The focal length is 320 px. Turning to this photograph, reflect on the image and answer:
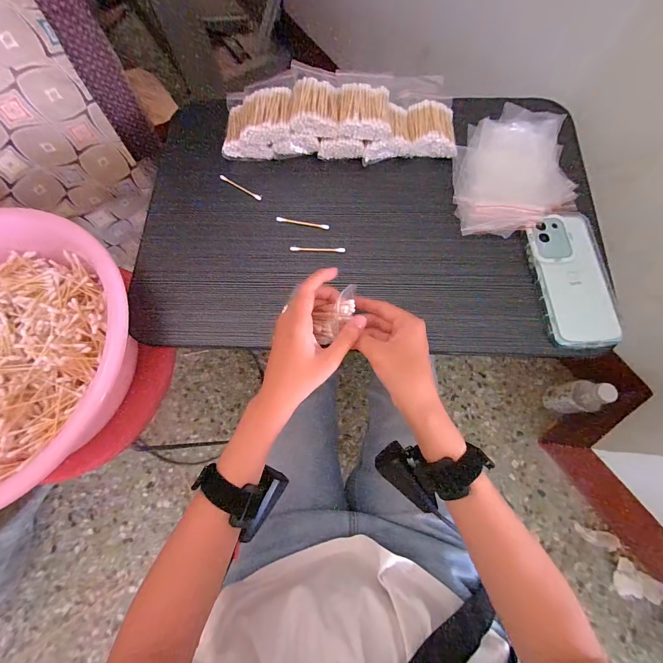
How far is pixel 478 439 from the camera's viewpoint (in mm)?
781

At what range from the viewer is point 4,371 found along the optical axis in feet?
1.20

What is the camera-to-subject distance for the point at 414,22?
81.9cm

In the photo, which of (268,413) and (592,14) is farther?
(592,14)

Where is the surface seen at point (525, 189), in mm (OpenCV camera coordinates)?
(246, -179, 402)

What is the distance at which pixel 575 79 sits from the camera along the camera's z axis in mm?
524

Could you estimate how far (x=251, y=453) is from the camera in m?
0.29

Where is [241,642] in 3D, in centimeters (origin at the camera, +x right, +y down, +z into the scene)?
(-8.7, 30.1, 30.7)

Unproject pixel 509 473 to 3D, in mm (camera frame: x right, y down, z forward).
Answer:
(421, 336, 754)

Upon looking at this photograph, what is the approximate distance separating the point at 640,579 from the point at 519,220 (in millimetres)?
844

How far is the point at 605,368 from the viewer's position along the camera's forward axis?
0.72 meters

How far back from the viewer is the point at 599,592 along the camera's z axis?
2.233 feet

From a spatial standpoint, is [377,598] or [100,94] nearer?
[377,598]

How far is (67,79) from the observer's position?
16.51 inches

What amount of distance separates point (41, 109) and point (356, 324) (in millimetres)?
515

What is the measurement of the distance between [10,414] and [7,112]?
0.38 meters

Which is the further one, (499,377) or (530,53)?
(499,377)

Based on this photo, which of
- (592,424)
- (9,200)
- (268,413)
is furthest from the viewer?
(592,424)

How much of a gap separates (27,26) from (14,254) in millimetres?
263

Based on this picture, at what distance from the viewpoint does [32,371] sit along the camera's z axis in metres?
0.37

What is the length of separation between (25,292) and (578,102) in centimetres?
87.3

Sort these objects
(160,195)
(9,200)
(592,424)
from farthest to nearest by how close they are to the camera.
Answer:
(592,424)
(9,200)
(160,195)

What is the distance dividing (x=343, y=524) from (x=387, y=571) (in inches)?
2.93
